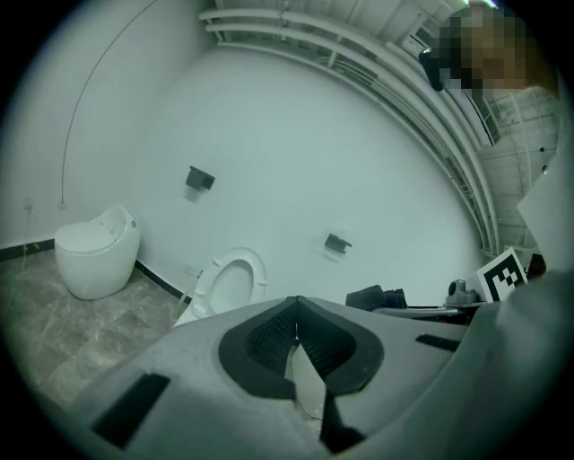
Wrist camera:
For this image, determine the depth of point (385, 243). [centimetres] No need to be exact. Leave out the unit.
109
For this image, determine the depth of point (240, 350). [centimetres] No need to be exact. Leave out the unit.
4
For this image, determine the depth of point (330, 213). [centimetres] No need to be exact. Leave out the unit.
101
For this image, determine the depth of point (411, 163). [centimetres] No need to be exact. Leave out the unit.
106
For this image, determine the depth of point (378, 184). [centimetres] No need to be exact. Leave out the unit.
104
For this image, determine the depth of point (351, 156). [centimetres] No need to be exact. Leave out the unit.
99
